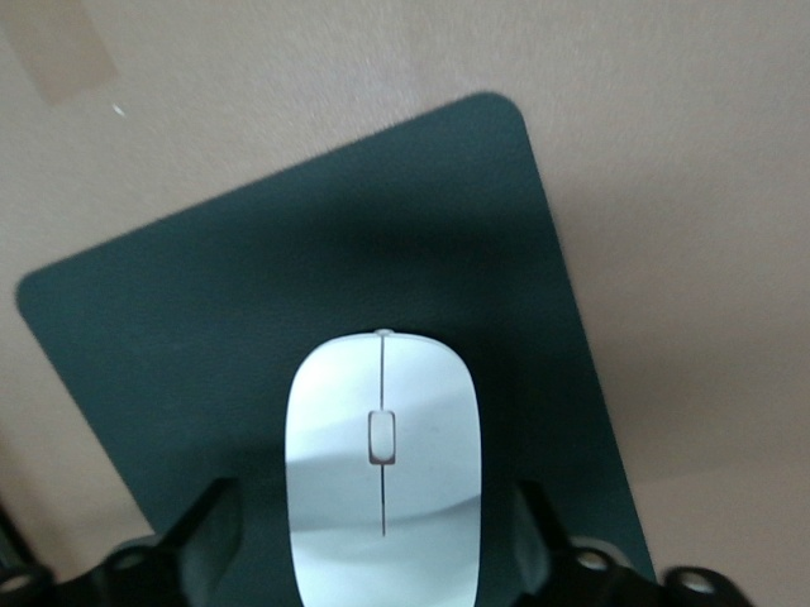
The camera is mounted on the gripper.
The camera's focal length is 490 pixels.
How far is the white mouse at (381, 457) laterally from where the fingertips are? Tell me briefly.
Roughly 0.2 centimeters to the right.
